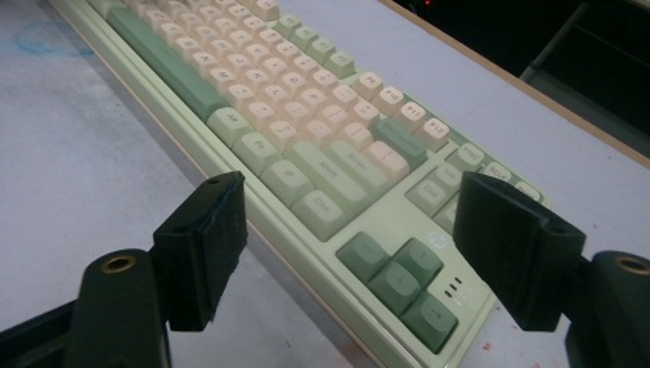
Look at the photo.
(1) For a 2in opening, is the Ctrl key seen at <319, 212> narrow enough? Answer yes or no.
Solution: Yes
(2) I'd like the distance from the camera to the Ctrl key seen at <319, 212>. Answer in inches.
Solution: Roughly 6.1in.
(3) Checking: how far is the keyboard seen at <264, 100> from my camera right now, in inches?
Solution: Around 7.9in.
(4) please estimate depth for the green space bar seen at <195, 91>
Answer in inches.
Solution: Around 7.4in.
